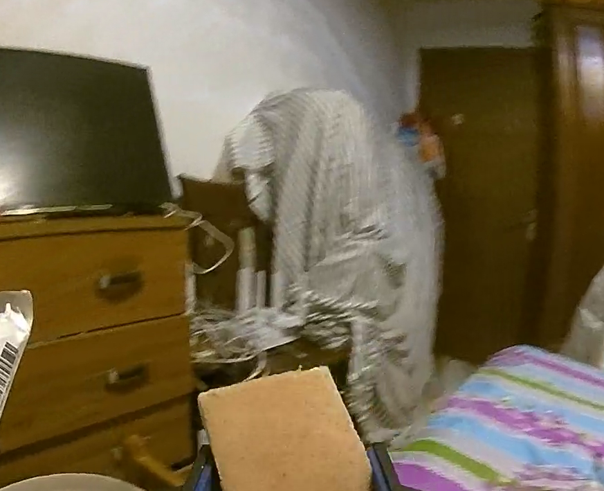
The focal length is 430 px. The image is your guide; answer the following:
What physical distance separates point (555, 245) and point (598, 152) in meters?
0.523

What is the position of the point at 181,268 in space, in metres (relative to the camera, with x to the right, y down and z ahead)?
(-0.251, 0.042, 0.871)

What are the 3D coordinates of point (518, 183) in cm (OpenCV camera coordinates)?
(129.5, -43.6, 234.2)

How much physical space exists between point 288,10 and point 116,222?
143.7 centimetres

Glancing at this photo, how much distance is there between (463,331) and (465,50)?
187.7cm

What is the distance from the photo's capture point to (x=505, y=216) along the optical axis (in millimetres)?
2385

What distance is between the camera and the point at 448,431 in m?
0.590

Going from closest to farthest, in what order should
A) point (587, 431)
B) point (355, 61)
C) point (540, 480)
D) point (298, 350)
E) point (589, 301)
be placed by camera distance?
point (540, 480) < point (587, 431) < point (298, 350) < point (589, 301) < point (355, 61)

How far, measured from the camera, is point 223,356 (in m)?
0.996

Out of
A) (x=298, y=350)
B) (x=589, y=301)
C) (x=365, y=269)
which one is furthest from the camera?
(x=589, y=301)

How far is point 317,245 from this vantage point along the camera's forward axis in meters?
1.416

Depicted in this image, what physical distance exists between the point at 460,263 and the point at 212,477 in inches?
104.09

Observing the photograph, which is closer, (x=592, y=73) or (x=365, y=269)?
(x=365, y=269)

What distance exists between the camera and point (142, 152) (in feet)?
3.545

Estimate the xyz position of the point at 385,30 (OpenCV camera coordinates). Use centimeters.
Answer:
(52.8, -142.2, 247.1)

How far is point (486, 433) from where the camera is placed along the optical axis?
58.6cm

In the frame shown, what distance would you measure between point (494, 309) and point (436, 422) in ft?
6.645

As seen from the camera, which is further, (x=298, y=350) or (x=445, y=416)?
(x=298, y=350)

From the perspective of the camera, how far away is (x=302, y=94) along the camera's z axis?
151.8 centimetres

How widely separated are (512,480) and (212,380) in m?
0.746

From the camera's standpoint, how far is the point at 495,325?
240.3 cm

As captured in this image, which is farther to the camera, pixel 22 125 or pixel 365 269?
pixel 365 269

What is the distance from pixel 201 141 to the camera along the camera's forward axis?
1405 millimetres
